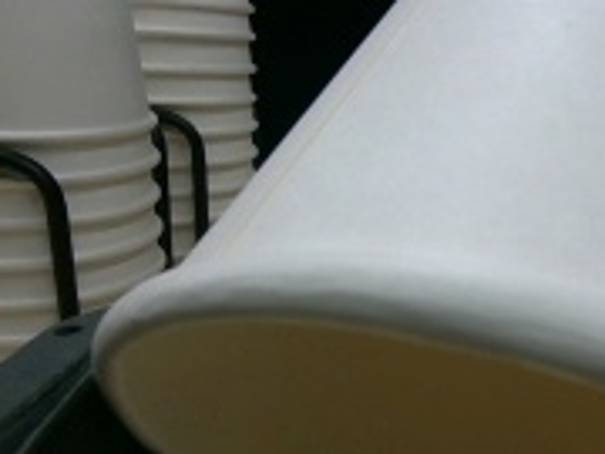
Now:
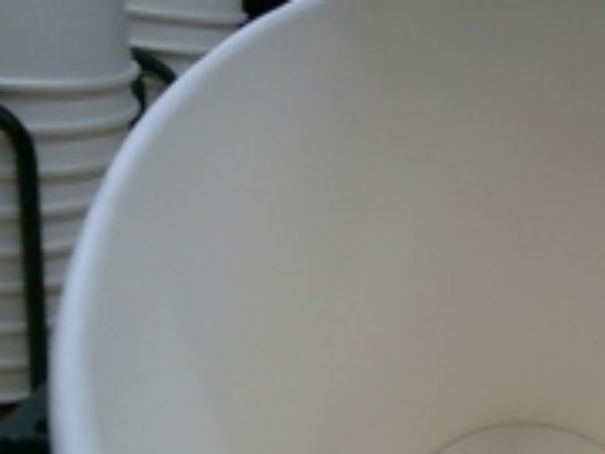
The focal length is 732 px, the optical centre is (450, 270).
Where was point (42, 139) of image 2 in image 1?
[70, 188]
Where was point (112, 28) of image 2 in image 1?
[128, 73]
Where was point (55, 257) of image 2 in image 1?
[89, 304]
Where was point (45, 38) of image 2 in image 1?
[67, 91]
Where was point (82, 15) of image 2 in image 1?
[100, 67]
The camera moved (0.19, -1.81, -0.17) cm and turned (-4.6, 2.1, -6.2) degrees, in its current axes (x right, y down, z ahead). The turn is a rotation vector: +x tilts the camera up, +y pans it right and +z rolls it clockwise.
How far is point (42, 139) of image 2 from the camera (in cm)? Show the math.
In image 1: (70, 188)
Lens distortion: small
With the camera's turn undone = (70, 188) rotated by (4.6, -2.1, 6.2) degrees = (44, 82)
Shift in y = 82 - 139 = -57 px
Pixels from centre = 82 - 270 = -188 px
Depth = (focal length × move down - pixels from centre × move ahead) / shift = (732 × (-1.81) - (-188) × (-0.17)) / (-57) = (-1324.92 - 31.96) / (-57) = -1356.88 / (-57) = 23.8 cm
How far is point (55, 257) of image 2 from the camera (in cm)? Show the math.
In image 1: (89, 304)
Lens distortion: small
With the camera's turn undone = (89, 304) rotated by (4.6, -2.1, 6.2) degrees = (56, 204)
Shift in y = 204 - 257 = -53 px
Pixels from centre = 204 - 270 = -66 px
Depth = (focal length × move down - pixels from centre × move ahead) / shift = (732 × (-1.81) - (-66) × (-0.17)) / (-53) = (-1324.92 - 11.22) / (-53) = -1336.14 / (-53) = 25.2 cm
